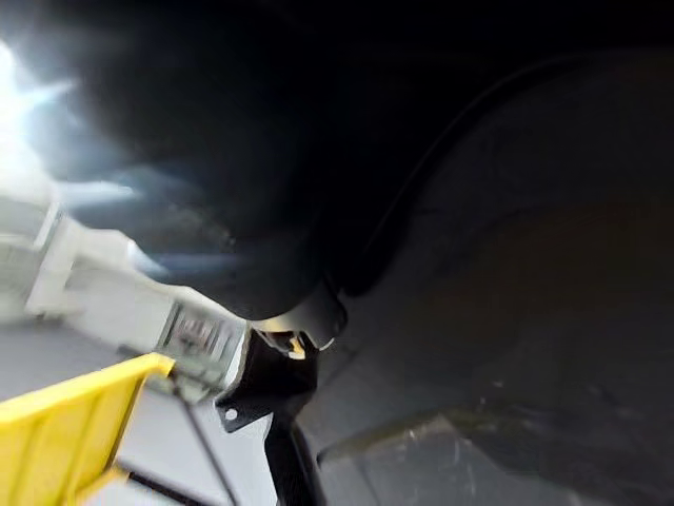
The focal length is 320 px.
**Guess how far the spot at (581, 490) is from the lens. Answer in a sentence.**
In this image, the depth of the spot at (581, 490) is roughly 0.071 metres.

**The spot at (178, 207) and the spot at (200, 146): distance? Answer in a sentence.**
The segment joining the spot at (178, 207) and the spot at (200, 146) has a length of 0.015 metres.

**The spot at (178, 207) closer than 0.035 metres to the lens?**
no

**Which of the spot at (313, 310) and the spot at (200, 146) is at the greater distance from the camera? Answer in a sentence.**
Given the spot at (313, 310) and the spot at (200, 146), the farther one from the lens is the spot at (313, 310).

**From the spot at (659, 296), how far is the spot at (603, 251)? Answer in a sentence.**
The actual distance between the spot at (659, 296) and the spot at (603, 251) is close to 0.012 metres.

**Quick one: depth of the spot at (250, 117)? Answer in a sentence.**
The z-distance from the camera to the spot at (250, 117) is 0.066 metres.

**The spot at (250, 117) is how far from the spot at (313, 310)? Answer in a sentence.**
The direct distance between the spot at (313, 310) and the spot at (250, 117) works out to 0.061 metres.

